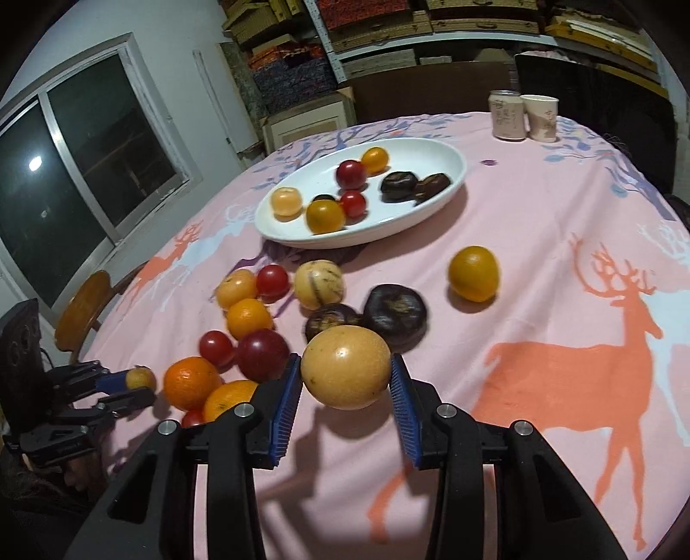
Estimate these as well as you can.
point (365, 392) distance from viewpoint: 10 centimeters
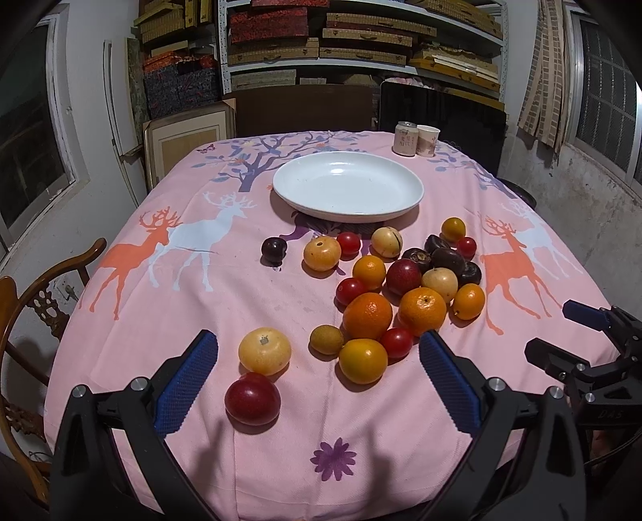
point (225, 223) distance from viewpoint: 35 centimeters
